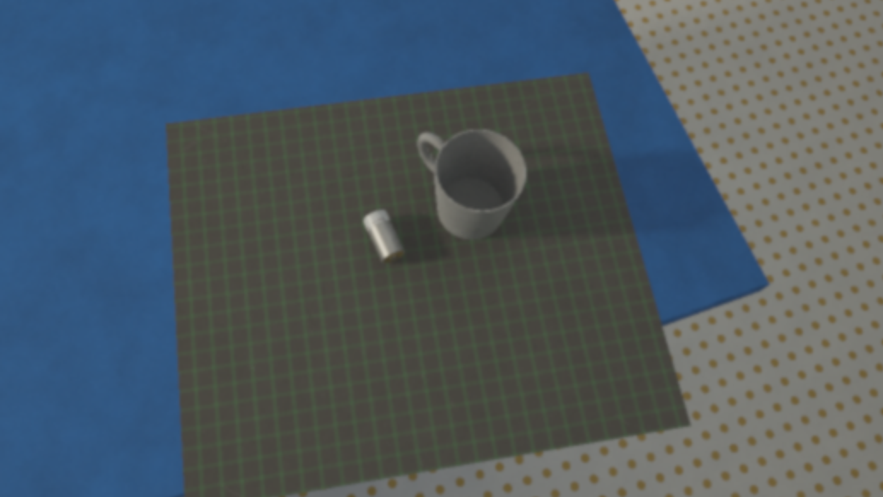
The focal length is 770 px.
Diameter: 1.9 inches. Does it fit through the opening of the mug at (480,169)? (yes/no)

yes

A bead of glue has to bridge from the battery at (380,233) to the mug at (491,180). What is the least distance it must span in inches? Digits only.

2.0

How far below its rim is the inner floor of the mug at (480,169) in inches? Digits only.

3.6

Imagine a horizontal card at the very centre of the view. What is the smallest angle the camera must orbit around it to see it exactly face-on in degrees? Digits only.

21

